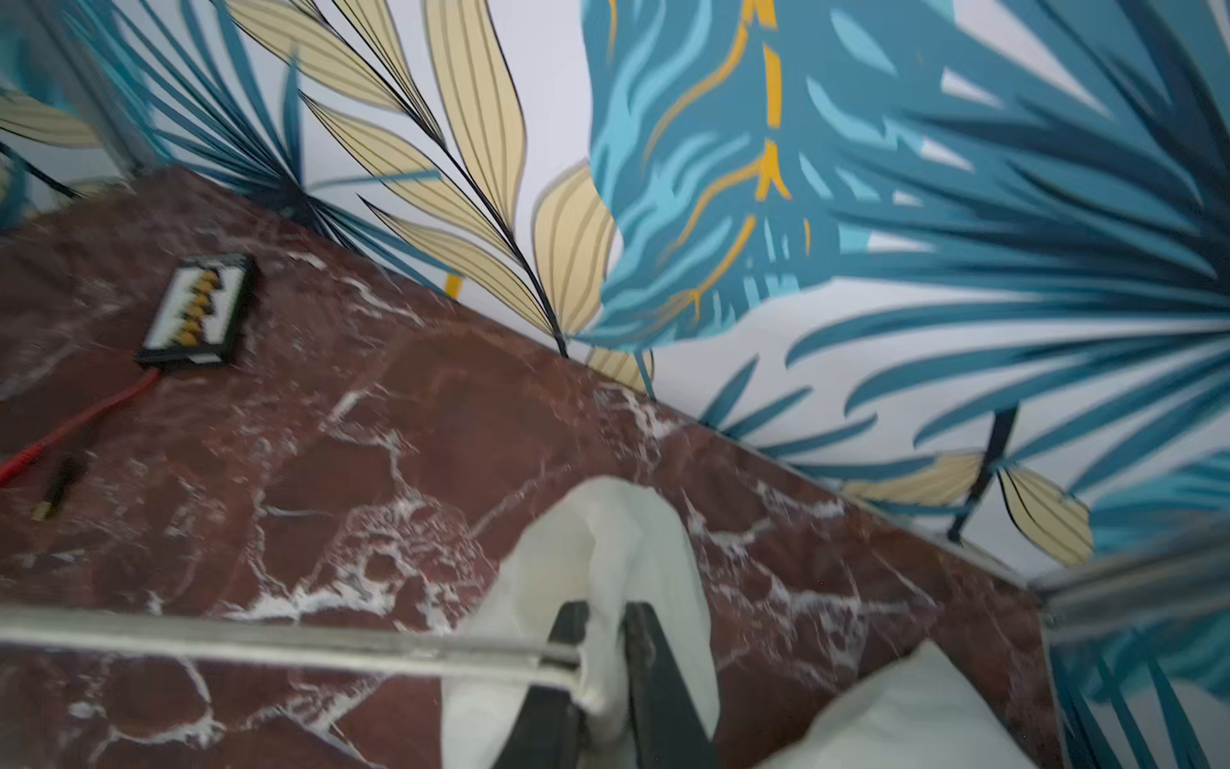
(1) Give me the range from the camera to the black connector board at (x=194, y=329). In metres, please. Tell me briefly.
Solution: Looking through the camera, the black connector board at (x=194, y=329) is about 0.416 metres away.
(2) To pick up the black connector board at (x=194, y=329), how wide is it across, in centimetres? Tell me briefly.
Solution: To grasp the black connector board at (x=194, y=329), the gripper must open about 7.8 centimetres.
